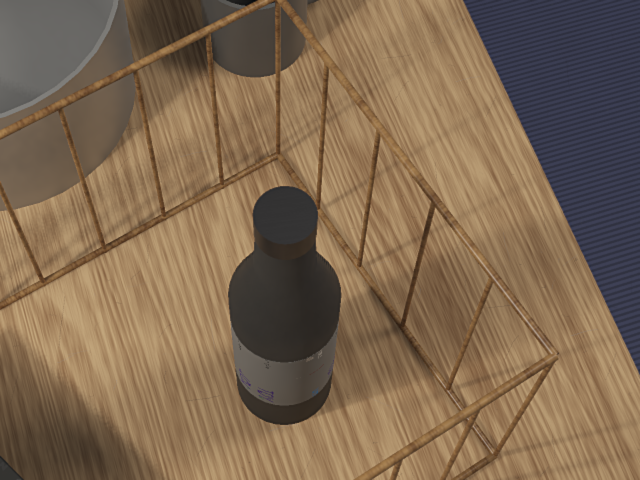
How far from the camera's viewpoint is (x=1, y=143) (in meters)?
0.718

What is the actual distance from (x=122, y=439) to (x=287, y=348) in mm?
170

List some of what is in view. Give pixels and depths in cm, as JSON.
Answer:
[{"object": "bottle", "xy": [284, 312], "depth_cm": 59.3}]

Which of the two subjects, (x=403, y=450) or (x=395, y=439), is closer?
(x=403, y=450)

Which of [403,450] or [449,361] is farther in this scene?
[449,361]

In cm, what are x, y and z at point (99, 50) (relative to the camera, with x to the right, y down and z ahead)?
(-13.4, -11.5, 71.9)

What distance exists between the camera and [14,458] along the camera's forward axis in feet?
2.370

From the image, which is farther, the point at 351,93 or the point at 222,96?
the point at 222,96

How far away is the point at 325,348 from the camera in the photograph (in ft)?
2.106

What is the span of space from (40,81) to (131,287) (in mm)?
173

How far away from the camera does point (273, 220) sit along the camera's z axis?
0.540 m

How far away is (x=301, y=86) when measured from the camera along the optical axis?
33.26 inches

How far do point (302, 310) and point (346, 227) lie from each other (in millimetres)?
209

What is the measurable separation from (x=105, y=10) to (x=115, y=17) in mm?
125

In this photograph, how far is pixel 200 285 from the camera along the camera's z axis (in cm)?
77.6

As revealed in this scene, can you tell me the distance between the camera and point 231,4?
777mm

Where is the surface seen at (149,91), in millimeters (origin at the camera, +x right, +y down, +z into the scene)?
(-121, -105, 839)

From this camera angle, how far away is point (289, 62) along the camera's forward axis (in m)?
0.847
